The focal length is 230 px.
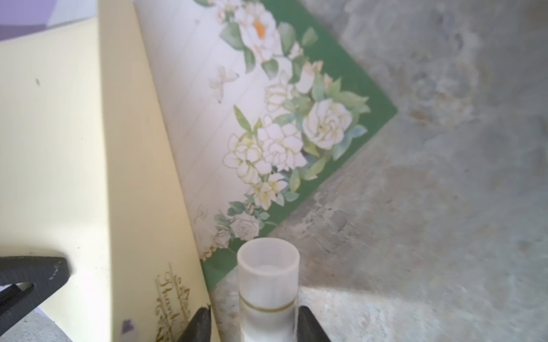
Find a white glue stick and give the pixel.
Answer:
[267, 305]

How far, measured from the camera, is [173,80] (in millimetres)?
89

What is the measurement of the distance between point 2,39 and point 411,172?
0.179m

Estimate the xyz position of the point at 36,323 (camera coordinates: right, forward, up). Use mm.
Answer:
(-182, 144, -109)

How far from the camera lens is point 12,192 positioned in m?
0.102

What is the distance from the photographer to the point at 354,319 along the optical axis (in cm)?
10.6

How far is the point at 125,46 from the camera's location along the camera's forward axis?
3.20 inches

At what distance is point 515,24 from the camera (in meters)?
0.077

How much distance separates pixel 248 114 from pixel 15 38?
10.5 centimetres

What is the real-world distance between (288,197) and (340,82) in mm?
44

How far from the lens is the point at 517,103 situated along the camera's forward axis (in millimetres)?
81

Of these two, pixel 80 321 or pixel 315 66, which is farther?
pixel 80 321

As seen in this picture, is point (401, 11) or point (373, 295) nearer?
point (401, 11)

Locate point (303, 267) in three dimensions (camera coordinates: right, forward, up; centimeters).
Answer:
(1.3, 10.4, -4.3)

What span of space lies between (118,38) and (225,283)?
0.109m

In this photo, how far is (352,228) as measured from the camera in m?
0.096

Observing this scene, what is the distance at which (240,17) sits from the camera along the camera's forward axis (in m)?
0.083
